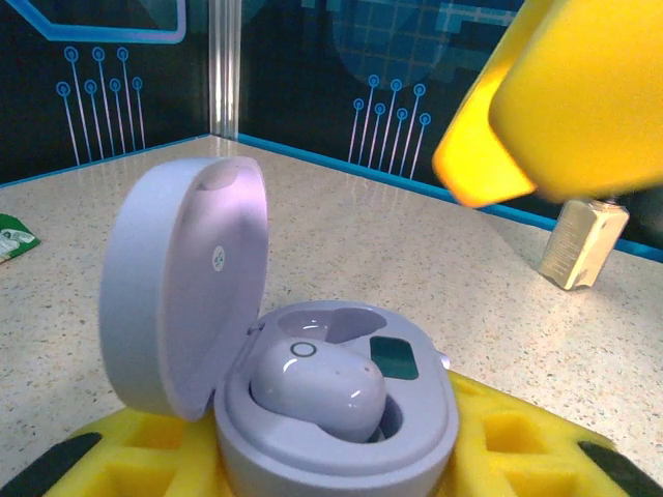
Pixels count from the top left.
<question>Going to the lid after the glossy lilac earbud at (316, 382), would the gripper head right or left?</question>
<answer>left</answer>
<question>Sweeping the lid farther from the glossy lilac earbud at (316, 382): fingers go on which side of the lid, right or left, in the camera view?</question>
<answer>right</answer>
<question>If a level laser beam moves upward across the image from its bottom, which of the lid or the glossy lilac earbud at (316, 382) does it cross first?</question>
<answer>the glossy lilac earbud</answer>
